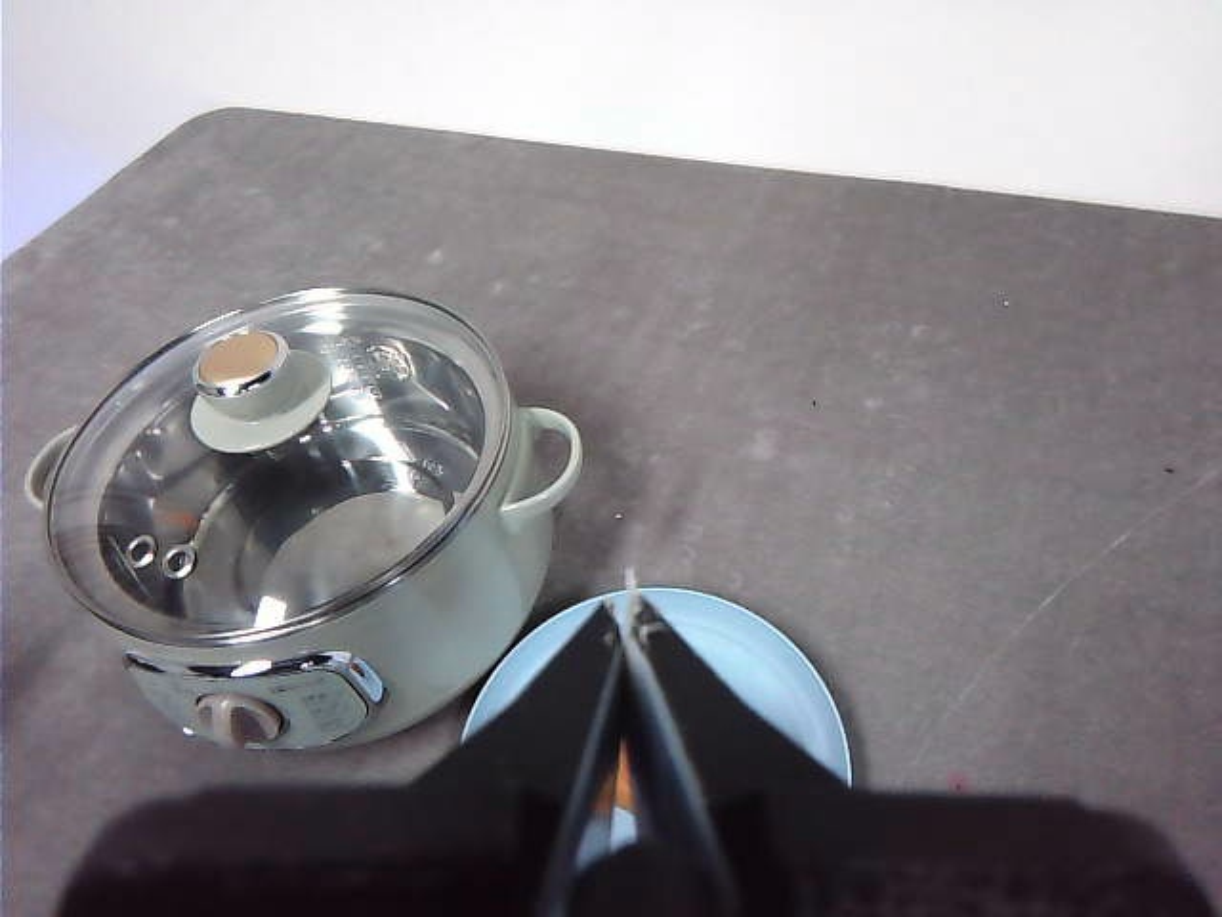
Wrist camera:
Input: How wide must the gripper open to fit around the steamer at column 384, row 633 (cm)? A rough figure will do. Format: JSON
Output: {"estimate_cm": 23}
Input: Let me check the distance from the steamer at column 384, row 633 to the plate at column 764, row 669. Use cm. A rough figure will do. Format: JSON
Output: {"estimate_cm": 21}
